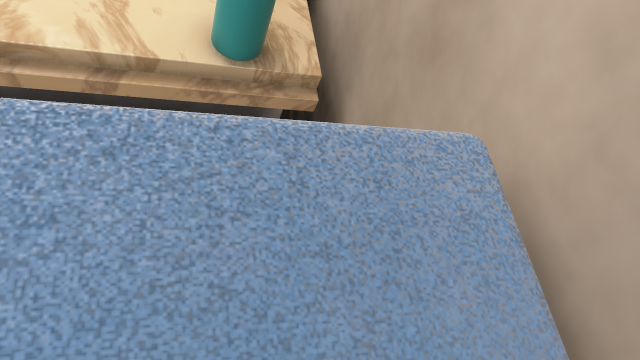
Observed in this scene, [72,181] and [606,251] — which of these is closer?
[72,181]

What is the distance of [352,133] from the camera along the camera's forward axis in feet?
0.96

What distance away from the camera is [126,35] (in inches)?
23.01

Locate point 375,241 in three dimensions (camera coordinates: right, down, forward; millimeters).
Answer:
(29, 32, 256)

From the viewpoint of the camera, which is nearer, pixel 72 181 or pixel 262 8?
pixel 72 181

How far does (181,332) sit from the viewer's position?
0.668 feet

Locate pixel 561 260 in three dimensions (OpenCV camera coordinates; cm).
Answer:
(16.6, 5.5, 34.0)

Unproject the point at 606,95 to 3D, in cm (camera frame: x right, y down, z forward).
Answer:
(18.0, -5.3, 31.1)

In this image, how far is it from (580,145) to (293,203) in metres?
0.20

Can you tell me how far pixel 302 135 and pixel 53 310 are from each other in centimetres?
14.9

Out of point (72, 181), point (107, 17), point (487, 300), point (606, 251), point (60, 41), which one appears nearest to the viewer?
point (72, 181)

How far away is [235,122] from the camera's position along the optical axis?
0.27 meters

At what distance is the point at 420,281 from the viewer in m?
0.25

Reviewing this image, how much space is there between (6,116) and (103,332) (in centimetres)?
11.5

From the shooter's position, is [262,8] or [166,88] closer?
[262,8]

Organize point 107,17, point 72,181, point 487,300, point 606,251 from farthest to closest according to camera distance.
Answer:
point 107,17 > point 606,251 > point 487,300 > point 72,181

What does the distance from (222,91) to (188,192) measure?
0.40 metres

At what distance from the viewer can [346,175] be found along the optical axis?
273 millimetres

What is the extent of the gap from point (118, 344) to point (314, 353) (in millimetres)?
80

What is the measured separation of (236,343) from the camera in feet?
0.68

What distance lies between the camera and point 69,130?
0.780 feet

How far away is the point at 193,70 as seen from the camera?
23.81 inches

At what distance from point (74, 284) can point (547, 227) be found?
303 mm
